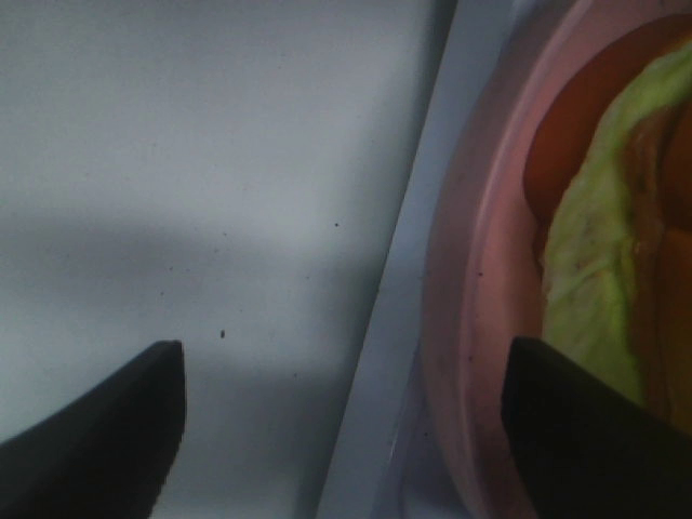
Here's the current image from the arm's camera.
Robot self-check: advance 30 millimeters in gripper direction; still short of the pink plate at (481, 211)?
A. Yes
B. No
B.
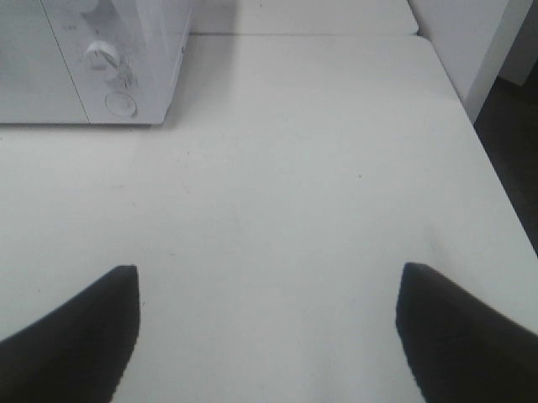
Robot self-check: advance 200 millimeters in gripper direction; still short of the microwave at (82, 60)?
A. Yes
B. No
A.
